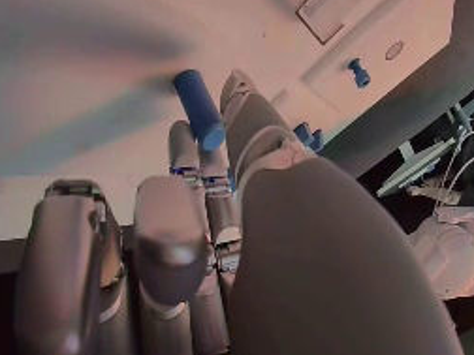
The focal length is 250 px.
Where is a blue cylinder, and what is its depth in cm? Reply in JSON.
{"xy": [204, 117], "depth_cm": 12.5}
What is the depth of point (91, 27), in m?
0.086
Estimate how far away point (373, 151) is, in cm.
55.5
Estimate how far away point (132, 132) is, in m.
0.156
